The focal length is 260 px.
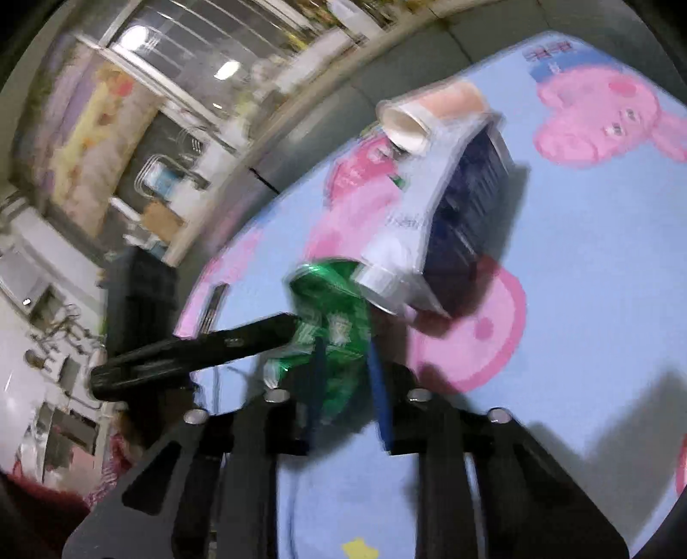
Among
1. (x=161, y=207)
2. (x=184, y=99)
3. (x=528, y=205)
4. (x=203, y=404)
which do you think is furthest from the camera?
(x=161, y=207)

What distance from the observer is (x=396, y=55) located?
0.53m

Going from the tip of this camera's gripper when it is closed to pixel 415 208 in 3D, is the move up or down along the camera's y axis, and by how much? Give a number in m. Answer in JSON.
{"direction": "up", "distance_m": 0.074}

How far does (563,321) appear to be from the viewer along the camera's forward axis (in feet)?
0.31

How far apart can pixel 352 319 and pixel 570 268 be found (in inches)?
4.91

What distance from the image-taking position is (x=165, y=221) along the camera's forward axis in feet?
3.94

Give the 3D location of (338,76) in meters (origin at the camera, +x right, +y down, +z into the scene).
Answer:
(-0.018, -0.548, 0.554)

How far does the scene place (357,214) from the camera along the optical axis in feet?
0.89

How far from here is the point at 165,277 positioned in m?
0.20

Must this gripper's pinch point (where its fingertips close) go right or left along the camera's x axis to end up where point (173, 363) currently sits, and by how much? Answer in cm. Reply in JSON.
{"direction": "left", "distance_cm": 9.4}

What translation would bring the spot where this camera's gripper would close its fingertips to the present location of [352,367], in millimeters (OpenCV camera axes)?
(2, 10, 9)

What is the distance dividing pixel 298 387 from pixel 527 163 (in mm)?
203

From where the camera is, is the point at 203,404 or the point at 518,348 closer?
the point at 518,348

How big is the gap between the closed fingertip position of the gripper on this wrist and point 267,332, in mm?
54

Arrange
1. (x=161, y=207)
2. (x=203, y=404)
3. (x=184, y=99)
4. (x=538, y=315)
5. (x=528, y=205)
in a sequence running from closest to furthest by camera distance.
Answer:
(x=538, y=315), (x=528, y=205), (x=203, y=404), (x=184, y=99), (x=161, y=207)

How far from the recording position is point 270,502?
0.134 feet

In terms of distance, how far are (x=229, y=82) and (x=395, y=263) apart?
56.75 inches

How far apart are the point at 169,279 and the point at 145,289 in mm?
44

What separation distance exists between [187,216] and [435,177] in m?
1.45

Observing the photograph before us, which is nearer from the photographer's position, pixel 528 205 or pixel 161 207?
pixel 528 205

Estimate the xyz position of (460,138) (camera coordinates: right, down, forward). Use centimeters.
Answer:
(6.7, -8.3, 12.7)

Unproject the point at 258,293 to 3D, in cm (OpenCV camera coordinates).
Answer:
(-12.1, 1.6, 35.4)

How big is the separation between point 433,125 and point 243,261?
1.389 ft

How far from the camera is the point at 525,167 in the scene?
0.15 meters

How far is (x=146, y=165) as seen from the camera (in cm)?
105.0

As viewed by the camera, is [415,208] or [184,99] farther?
[184,99]

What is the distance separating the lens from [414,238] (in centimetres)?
12.2
